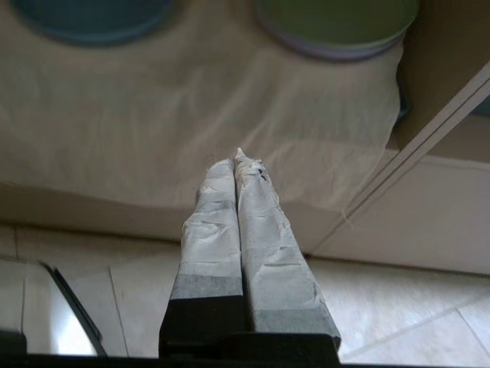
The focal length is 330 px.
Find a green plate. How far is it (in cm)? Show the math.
Pixel: (342, 24)
Edges: (272, 24), (409, 24)
Size in pixels = 409 - 272 = 137 px
Actual size ≈ 15.3 cm
Distance from the camera = focal length × actual size / size in pixels = 330 × 15.3 / 137 = 36.9 cm
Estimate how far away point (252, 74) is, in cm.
37.3
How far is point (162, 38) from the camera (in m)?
0.384
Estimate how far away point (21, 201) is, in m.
0.624
